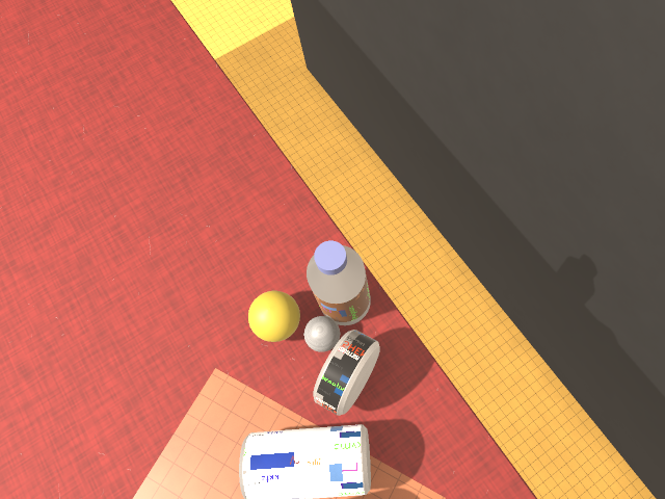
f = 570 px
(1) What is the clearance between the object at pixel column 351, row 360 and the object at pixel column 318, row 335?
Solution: 1.3 cm
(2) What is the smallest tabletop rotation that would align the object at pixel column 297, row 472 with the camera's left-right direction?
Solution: 2°
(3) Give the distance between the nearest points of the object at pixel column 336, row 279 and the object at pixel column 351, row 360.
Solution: 2.0 cm
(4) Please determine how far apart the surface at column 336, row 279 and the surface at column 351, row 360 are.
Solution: 8.1 cm
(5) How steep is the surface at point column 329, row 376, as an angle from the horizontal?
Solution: 23°
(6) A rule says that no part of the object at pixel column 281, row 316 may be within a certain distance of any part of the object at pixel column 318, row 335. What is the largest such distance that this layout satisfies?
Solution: 0.9 cm
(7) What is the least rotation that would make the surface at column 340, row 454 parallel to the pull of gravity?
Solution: 83°
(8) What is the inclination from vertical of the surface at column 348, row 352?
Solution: 73°
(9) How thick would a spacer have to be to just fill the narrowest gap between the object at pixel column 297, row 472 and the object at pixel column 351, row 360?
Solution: 1.0 cm
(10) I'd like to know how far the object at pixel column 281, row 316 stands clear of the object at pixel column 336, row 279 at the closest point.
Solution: 2.2 cm
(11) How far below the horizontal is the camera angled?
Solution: 67°
